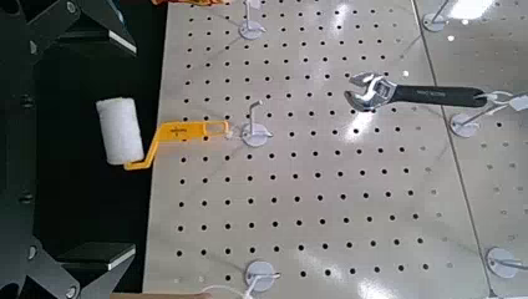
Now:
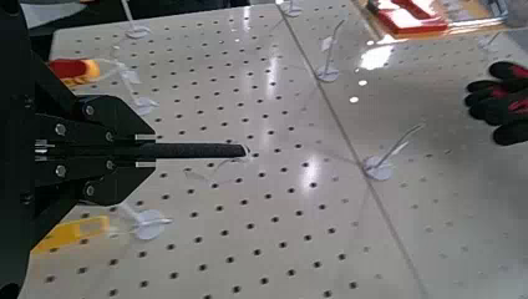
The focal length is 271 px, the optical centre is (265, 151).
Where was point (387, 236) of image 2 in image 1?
[456, 185]
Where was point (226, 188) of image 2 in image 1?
[320, 117]
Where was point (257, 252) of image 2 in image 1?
[340, 173]
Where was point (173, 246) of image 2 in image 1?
[273, 155]
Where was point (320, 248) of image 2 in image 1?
[393, 182]
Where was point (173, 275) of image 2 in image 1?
[272, 177]
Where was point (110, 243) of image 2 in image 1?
[225, 143]
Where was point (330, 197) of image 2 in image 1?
[410, 142]
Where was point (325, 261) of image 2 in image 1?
[396, 193]
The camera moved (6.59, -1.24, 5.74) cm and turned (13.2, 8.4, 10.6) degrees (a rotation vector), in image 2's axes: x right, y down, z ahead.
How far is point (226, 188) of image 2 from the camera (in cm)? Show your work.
Same point in image 1: (320, 117)
Lens distortion: small
With the camera's turn undone = (320, 117) rotated by (-13.2, -8.4, -10.6) degrees = (278, 174)
Parallax in x = 278 - 226 = 52 px
Pixels from centre = 278 - 265 = 13 px
Depth = (focal length * move right - pixels from centre * move ahead) / parallax = (271 * 6.59 - 13 * 5.74) / 52 = (1785.89 - 74.62) / 52 = 1711.27 / 52 = 32.9 cm
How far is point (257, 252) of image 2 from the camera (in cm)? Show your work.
Same point in image 1: (340, 173)
Lens distortion: small
With the camera's turn undone = (340, 173) rotated by (-13.2, -8.4, -10.6) degrees = (309, 225)
Parallax in x = 309 - 257 = 52 px
Pixels from centre = 309 - 265 = 44 px
Depth = (focal length * move right - pixels from centre * move ahead) / parallax = (271 * 6.59 - 44 * 5.74) / 52 = (1785.89 - 252.56) / 52 = 1533.33 / 52 = 29.5 cm
